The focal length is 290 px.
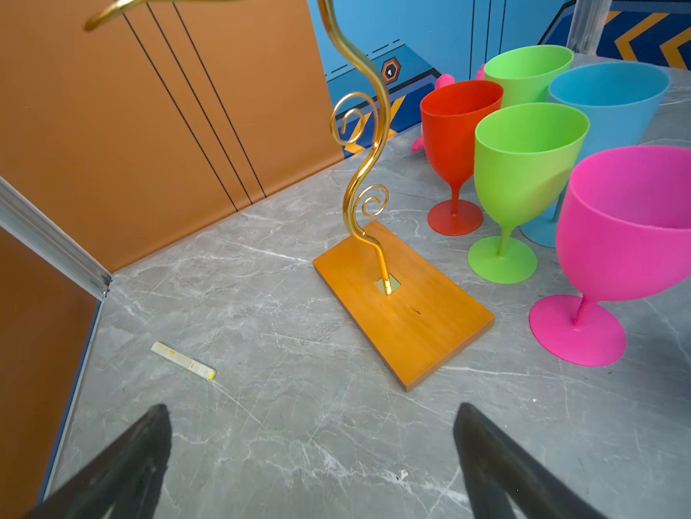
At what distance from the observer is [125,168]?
50.9 centimetres

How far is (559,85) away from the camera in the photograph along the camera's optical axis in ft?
1.050

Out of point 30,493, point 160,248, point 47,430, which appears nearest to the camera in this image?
point 30,493

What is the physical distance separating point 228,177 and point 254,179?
2.21 inches

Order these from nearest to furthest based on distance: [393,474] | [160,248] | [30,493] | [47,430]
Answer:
[393,474] → [30,493] → [47,430] → [160,248]

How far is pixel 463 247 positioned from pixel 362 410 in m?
0.242

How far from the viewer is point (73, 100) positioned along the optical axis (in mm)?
423

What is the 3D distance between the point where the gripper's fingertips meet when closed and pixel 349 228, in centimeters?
21.6

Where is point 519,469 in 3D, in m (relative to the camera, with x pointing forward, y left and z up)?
(0.074, -0.040, -0.046)

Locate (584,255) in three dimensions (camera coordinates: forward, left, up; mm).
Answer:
(225, -166, 3)

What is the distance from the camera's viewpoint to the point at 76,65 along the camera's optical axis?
40.1 cm

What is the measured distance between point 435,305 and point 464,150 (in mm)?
167

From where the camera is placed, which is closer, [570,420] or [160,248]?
[570,420]

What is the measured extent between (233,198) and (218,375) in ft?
1.256

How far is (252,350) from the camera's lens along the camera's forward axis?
1.273 feet

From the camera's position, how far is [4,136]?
0.411 m

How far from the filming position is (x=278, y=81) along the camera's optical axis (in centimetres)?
53.2

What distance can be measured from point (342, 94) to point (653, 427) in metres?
0.609

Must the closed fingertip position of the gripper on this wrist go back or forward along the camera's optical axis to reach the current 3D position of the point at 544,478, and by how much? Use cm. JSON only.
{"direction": "back", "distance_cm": 2.4}

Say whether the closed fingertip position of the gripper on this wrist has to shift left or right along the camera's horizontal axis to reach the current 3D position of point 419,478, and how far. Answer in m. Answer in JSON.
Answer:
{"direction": "right", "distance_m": 0.075}

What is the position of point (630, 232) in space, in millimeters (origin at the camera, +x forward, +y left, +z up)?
(194, -168, 15)

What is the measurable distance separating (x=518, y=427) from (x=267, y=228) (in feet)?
1.489

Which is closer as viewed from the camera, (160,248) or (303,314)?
(303,314)

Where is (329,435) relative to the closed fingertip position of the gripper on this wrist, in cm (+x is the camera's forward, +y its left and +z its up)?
(21.1, 0.7, -12.1)

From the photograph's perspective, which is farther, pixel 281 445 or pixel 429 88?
pixel 429 88

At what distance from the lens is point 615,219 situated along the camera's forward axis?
196 mm

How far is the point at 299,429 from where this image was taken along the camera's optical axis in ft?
1.030
